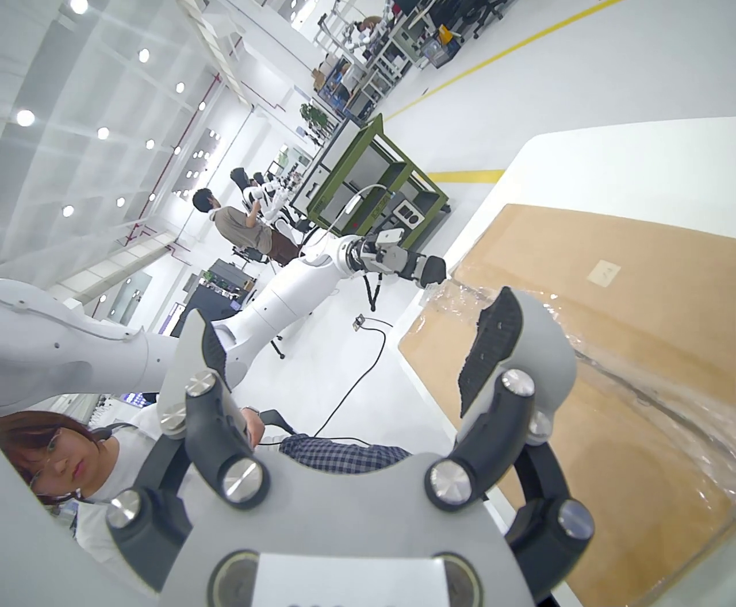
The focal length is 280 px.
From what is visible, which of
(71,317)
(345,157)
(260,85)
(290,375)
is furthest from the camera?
(260,85)

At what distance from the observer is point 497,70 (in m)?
2.170

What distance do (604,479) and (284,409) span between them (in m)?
2.444

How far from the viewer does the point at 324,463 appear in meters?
0.730

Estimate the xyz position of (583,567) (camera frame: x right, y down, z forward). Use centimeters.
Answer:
(13.9, 16.9, 14.3)

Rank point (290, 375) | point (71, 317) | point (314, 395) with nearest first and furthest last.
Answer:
point (71, 317), point (314, 395), point (290, 375)

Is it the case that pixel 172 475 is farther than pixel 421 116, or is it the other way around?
pixel 421 116

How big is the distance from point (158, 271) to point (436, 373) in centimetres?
616.0

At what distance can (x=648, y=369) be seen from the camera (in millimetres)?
164

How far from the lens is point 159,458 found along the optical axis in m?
0.069

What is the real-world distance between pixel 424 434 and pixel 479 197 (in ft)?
4.428

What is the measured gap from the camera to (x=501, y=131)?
1747 millimetres

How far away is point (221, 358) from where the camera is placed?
0.098 meters

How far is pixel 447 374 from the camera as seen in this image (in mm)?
301

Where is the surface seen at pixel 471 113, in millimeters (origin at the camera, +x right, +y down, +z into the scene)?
(937, -1466, 2193)

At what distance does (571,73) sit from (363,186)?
139.5 centimetres

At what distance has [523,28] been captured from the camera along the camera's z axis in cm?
212.4

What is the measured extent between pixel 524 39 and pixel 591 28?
69.8 cm

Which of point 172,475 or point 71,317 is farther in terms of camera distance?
point 71,317

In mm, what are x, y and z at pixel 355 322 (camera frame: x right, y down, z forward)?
(-24, 235, 2064)

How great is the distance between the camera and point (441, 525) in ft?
0.168

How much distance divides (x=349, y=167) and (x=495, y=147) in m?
0.979

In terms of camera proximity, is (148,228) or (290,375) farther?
(148,228)
